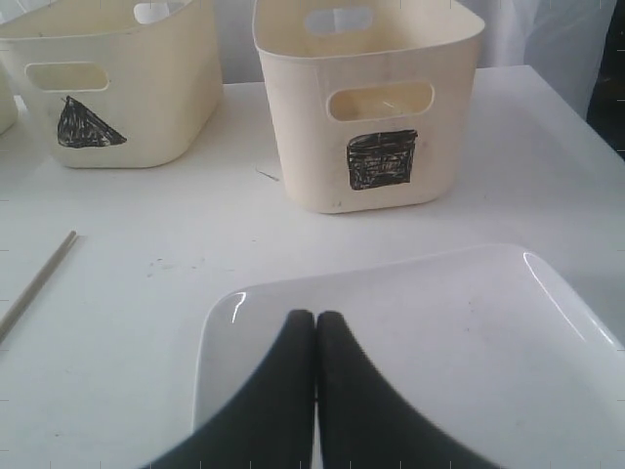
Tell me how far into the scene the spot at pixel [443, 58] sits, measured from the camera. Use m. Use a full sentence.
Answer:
The distance from the camera to the spot at pixel [443, 58] is 0.318 m.
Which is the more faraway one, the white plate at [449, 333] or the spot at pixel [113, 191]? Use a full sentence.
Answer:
Of the white plate at [449, 333] and the spot at pixel [113, 191], the more remote from the camera is the spot at pixel [113, 191].
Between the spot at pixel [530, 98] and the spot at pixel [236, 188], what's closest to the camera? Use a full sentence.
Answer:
Of the spot at pixel [530, 98] and the spot at pixel [236, 188], the one in front from the camera's view is the spot at pixel [236, 188].
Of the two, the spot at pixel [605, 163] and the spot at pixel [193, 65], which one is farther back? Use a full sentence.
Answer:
As for the spot at pixel [605, 163] and the spot at pixel [193, 65], the farther away is the spot at pixel [193, 65].
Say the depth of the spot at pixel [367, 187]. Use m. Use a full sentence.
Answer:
The spot at pixel [367, 187] sits 0.410 m from the camera.
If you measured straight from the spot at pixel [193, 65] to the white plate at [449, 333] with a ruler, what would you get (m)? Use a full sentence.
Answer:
The actual distance between the spot at pixel [193, 65] and the white plate at [449, 333] is close to 0.411 m.
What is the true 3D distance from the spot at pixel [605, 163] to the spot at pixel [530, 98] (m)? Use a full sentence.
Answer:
The direct distance between the spot at pixel [605, 163] and the spot at pixel [530, 98] works out to 0.171 m.
